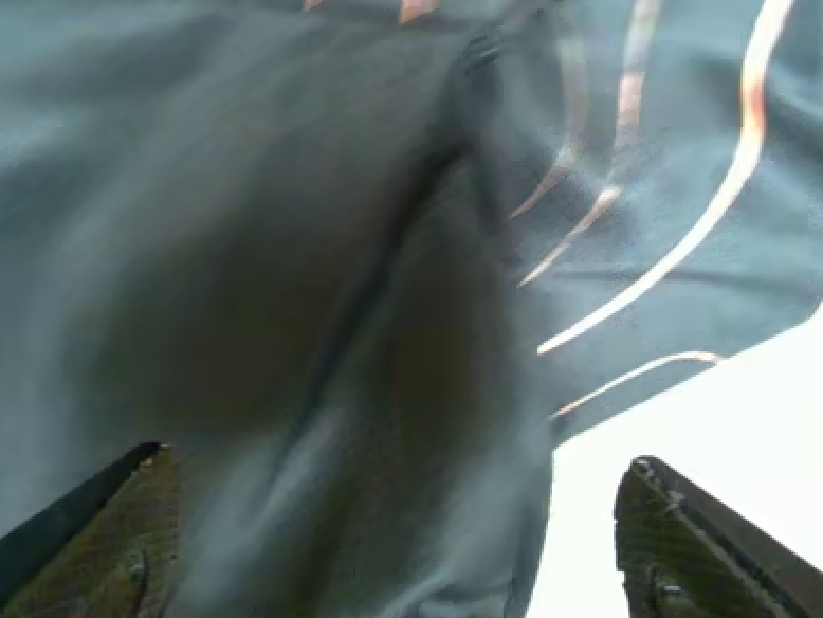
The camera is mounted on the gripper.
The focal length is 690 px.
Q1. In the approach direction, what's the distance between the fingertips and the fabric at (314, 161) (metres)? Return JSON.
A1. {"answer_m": 0.047}

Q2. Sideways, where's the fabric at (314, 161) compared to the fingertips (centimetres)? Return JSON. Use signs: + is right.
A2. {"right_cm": -1.5}

